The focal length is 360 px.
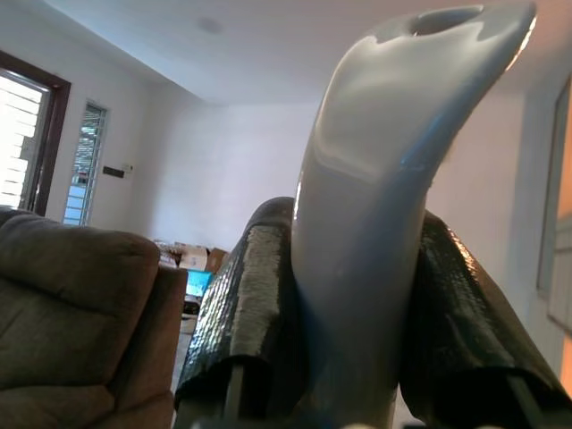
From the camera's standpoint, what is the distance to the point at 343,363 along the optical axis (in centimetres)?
6.3

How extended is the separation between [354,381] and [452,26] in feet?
0.220

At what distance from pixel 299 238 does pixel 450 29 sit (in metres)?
0.046

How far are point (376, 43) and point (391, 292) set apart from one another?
0.150 ft

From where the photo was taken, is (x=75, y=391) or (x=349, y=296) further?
(x=75, y=391)

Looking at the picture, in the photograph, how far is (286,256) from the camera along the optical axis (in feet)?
0.210

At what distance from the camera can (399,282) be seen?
59mm

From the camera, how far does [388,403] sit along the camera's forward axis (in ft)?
0.221

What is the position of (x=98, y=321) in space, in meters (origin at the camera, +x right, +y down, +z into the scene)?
(-0.469, 0.283, 0.905)

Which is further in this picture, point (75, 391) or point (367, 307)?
point (75, 391)

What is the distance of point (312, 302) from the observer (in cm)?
6.1

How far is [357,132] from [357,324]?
0.106 feet

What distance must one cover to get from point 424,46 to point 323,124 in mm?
23

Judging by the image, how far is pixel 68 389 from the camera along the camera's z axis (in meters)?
0.864

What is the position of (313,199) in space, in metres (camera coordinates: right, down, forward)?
(0.005, -0.002, 0.061)

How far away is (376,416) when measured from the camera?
0.219 feet

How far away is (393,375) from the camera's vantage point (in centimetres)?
6.6

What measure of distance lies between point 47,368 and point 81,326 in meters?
0.115

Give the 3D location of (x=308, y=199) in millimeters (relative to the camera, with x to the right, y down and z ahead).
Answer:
(4, -2, 61)

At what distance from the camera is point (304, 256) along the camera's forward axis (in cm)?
6.1
